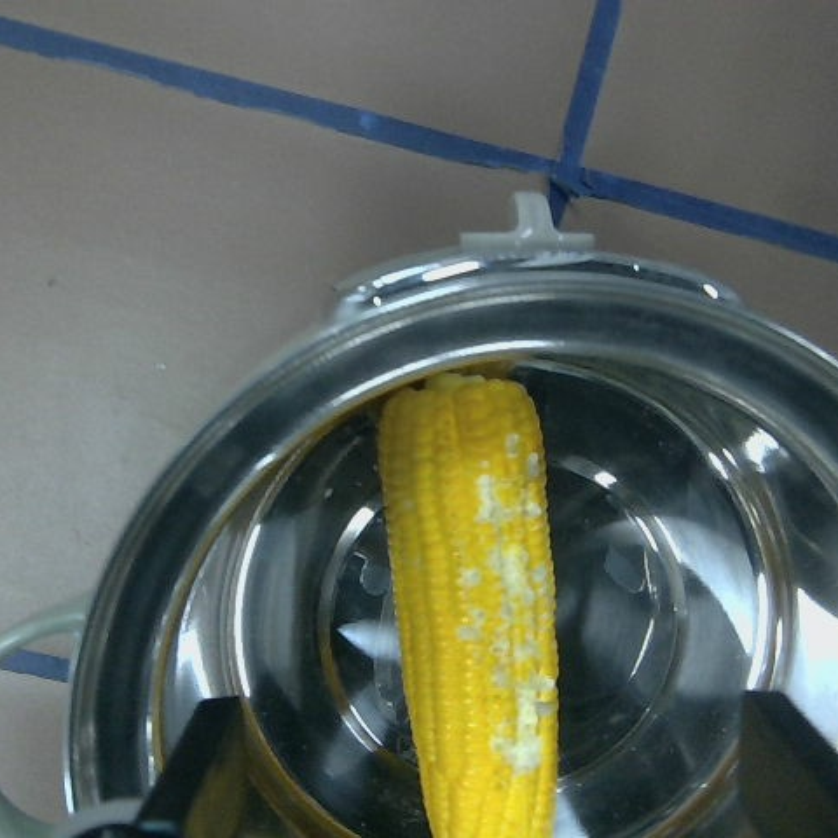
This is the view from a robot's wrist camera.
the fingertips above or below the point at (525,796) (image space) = above
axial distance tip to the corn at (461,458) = 8 centimeters
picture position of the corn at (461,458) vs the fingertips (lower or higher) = higher
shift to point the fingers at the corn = 0 centimeters left and 4 centimeters up
